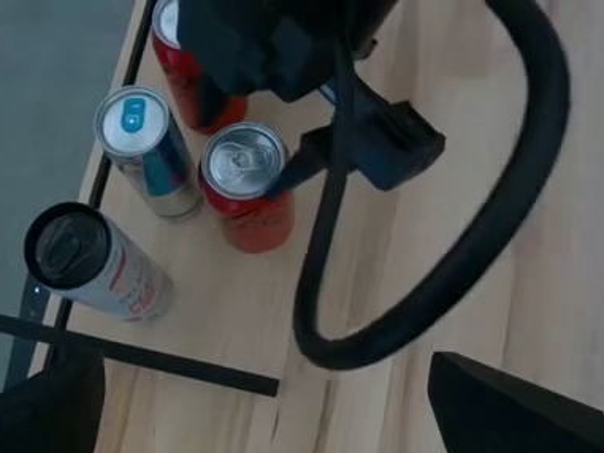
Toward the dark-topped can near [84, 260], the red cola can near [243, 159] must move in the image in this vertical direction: down.
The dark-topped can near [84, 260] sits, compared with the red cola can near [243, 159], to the left in the photo.
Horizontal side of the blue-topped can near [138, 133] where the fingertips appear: right
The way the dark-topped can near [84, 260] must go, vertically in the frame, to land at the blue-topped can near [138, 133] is up.
